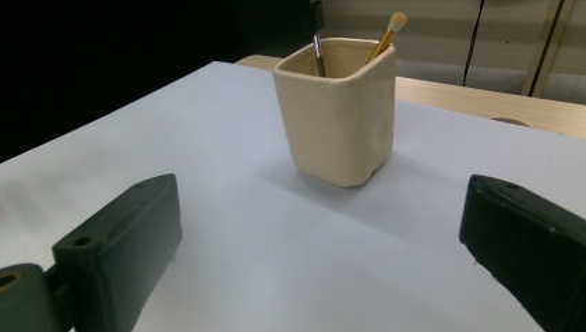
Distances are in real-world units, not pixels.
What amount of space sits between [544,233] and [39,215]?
0.44 m

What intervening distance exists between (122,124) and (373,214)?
0.43m

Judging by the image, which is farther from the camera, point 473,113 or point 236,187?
point 473,113

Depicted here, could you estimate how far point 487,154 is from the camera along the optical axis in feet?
0.93

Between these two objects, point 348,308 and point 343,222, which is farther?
point 343,222

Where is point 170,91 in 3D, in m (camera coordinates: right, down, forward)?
(-0.226, -0.138, 0.558)

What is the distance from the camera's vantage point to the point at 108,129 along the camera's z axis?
0.48 m

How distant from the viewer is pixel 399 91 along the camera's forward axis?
0.45 m

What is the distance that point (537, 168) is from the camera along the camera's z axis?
0.848ft

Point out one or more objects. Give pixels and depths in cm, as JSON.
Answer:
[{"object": "dark-handled brush", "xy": [318, 50], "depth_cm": 27.6}, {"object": "wooden-handled brush", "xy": [388, 35], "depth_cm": 23.8}]

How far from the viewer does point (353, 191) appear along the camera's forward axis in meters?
0.28

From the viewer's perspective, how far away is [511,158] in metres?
0.27

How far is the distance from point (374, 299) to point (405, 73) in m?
1.55

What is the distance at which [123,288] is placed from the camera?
6.3 centimetres

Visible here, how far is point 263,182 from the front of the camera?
0.31 metres

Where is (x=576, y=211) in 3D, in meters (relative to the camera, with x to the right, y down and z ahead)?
(0.207, 0.033, 0.220)

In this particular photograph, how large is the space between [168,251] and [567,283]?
0.09 metres

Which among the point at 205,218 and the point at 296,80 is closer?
the point at 296,80
